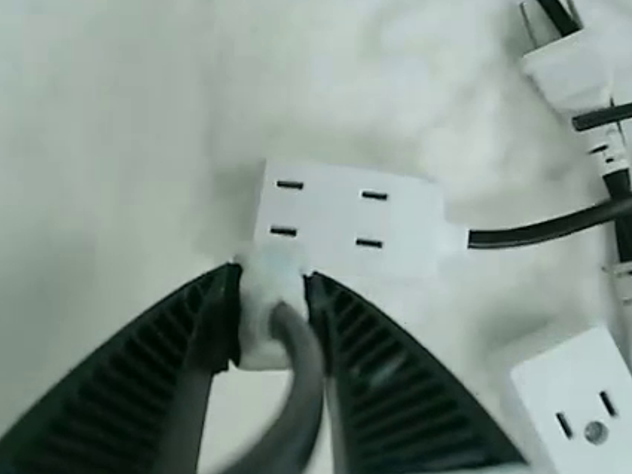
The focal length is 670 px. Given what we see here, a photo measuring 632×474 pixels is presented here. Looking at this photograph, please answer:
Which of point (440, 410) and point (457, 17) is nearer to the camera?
point (440, 410)

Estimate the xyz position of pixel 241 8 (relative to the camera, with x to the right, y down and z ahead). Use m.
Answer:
(-0.022, -0.067, 0.193)

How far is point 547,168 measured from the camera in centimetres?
19.6

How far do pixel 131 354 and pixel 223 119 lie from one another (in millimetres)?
100

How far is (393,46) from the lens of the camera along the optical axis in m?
0.20

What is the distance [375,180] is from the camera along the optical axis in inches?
6.99

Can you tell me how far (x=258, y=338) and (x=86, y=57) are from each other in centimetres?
10.9

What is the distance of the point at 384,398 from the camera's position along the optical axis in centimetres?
9.8

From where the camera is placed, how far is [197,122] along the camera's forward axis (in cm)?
19.0

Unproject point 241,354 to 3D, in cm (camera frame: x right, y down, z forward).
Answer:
(-1.4, 2.2, 12.9)

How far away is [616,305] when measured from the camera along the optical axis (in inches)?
7.68

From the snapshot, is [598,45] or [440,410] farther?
[598,45]

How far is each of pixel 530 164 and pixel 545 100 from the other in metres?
0.02

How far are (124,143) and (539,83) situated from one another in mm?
119

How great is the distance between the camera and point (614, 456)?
6.81 inches

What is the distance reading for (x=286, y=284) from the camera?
131 mm

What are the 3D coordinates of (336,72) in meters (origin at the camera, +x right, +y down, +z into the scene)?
(0.006, -0.048, 0.193)

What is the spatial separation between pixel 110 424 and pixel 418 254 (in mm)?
105

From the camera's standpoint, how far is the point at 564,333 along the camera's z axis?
0.18m

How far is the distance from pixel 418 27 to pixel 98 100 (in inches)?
3.75
